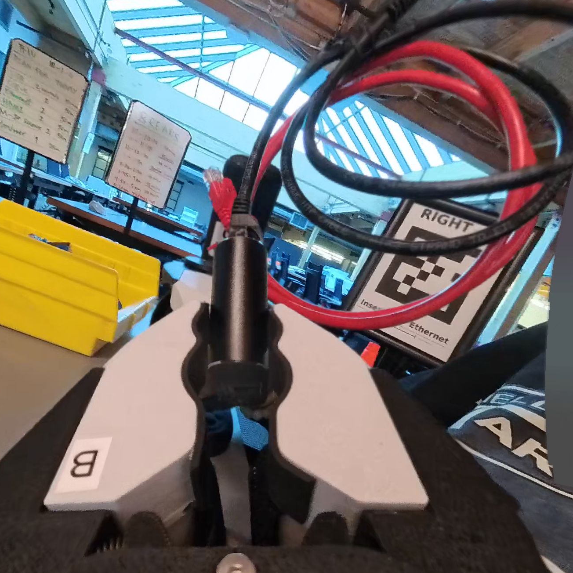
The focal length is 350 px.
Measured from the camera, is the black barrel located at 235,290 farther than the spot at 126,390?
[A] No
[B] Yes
B
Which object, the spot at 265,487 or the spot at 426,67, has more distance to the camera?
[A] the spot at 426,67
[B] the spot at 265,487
A
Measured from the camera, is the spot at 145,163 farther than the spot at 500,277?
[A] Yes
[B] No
A
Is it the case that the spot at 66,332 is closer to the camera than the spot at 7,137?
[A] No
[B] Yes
B
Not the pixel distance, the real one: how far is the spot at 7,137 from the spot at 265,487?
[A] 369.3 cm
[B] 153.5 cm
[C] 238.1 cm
B
